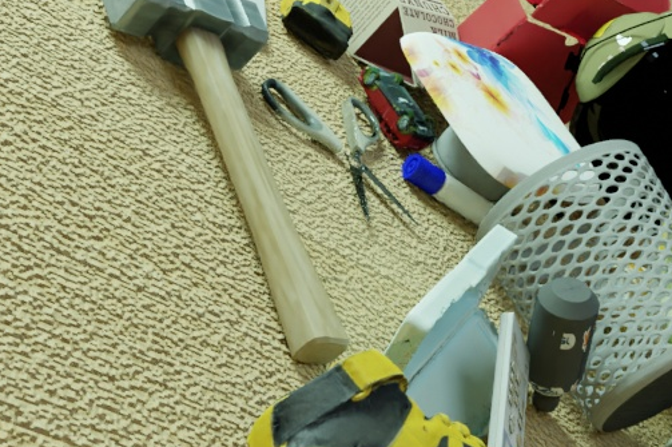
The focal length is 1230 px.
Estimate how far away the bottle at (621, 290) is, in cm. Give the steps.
Edge pixels: (617, 262), (617, 323)
True span across the line of sight ≈ 5.6 cm
Span in the image = 323 − 262 = 61 px
Depth = focal length × true span / span in the image = 1230 × 5.6 / 61 = 112.9 cm
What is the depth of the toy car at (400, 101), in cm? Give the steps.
Edge pixels: (358, 61), (421, 149)
True span across the line of sight ≈ 9.4 cm
Span in the image = √((421 − 358)² + (149 − 61)²) = 108 px
Depth = focal length × true span / span in the image = 1230 × 9.4 / 108 = 107.1 cm
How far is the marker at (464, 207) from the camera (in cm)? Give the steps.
Edge pixels: (404, 160), (513, 238)
True span across the line of sight ≈ 11.6 cm
Span in the image = √((513 − 404)² + (238 − 160)²) = 134 px
Depth = focal length × true span / span in the image = 1230 × 11.6 / 134 = 106.5 cm
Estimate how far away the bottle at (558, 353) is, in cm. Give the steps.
Edge pixels: (573, 278), (541, 412)
True span across the line of sight ≈ 10.0 cm
Span in the image = √((573 − 541)² + (412 − 278)²) = 138 px
Depth = focal length × true span / span in the image = 1230 × 10.0 / 138 = 89.1 cm
